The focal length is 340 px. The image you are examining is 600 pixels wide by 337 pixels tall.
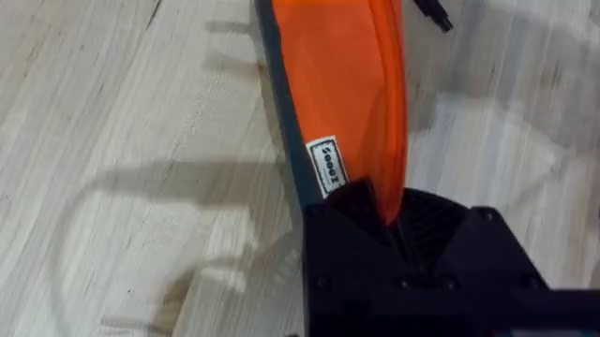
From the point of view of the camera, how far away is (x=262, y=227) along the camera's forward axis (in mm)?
247

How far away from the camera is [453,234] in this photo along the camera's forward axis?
0.149 m

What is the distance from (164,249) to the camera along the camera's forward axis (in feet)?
0.764

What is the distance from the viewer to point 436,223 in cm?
15.8

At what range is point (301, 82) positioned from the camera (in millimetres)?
203

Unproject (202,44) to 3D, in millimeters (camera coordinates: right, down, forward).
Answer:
(-71, -95, 255)

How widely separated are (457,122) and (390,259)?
0.200m

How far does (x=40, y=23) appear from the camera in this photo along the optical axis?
0.235m

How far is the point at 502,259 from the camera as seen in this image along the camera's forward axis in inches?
5.30

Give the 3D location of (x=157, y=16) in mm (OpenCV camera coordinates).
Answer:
(-102, -115, 251)

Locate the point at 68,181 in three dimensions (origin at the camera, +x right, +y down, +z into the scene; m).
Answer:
(-0.151, 0.006, 0.227)

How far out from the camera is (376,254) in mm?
136

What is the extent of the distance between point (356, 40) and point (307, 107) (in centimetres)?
4.5

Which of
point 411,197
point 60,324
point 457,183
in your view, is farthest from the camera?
point 457,183

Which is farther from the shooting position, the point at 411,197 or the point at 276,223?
the point at 276,223

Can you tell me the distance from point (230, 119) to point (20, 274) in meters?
0.166

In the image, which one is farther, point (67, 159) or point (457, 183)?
point (457, 183)

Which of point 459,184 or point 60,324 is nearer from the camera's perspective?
point 60,324

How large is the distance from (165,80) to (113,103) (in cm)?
3.9

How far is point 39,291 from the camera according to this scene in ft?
0.708

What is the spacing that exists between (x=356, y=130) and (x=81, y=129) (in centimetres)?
18.5

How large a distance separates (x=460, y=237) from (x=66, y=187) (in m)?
0.237

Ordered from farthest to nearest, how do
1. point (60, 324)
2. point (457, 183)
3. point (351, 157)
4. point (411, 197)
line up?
point (457, 183), point (60, 324), point (351, 157), point (411, 197)
